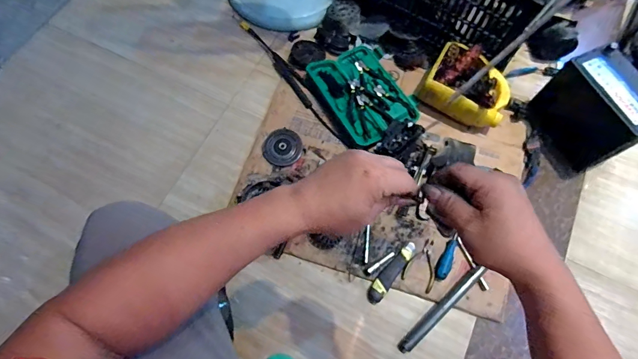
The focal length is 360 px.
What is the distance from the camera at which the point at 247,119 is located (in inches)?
39.16

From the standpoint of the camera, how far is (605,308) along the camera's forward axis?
2.851 ft

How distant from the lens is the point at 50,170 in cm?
101.1

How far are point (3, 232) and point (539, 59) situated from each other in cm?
158.9

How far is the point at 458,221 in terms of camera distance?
1.052 ft

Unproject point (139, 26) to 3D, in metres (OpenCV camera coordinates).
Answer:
(-0.563, -0.480, 1.124)

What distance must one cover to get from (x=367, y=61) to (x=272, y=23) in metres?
0.326

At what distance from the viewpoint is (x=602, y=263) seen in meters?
0.901

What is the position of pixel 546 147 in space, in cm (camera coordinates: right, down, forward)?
(59.5, -8.4, 93.8)

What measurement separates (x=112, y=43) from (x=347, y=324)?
1049 millimetres

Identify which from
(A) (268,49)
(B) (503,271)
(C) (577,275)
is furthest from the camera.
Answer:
(A) (268,49)

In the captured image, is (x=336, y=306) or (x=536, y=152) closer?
(x=336, y=306)

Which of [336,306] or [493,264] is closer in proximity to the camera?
[493,264]

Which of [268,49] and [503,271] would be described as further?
[268,49]

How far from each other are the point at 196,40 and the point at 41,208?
0.651 meters

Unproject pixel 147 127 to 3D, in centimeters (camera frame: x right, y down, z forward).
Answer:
(-47.2, -14.3, 98.9)

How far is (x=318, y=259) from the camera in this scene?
858 mm

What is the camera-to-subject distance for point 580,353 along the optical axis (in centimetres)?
28.2

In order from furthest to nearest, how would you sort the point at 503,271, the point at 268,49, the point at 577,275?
the point at 268,49 > the point at 577,275 > the point at 503,271

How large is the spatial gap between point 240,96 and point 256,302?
561 mm

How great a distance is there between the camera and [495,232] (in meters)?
0.303

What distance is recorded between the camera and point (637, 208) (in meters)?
0.898

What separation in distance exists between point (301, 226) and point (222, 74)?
2.751 feet
